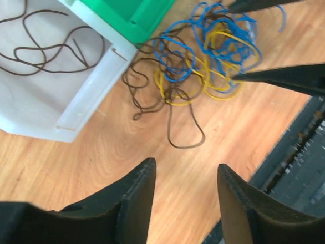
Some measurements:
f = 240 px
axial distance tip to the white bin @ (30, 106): 9.0cm
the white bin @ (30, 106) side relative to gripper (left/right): left
